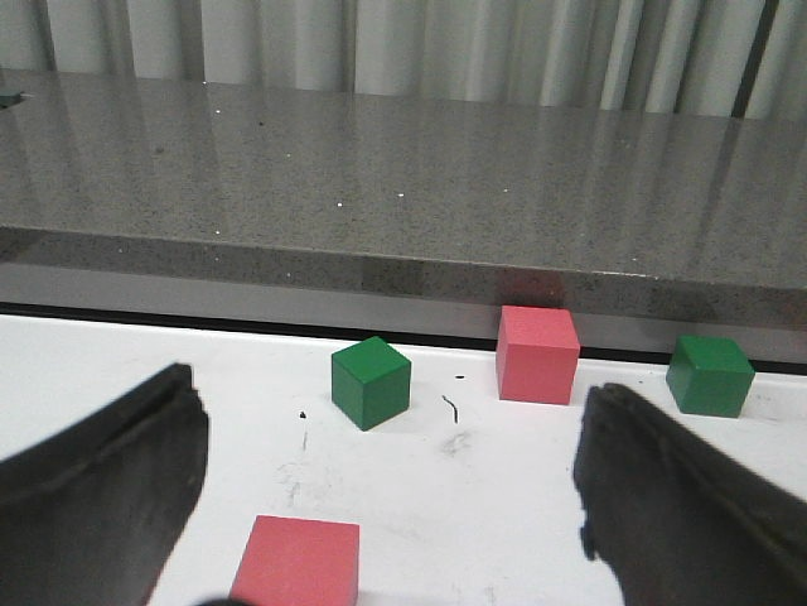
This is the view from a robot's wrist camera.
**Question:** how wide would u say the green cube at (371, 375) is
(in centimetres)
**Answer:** approx. 7.4 centimetres

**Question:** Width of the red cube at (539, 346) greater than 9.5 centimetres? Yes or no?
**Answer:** no

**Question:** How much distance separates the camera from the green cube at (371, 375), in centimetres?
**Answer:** approx. 48.1 centimetres

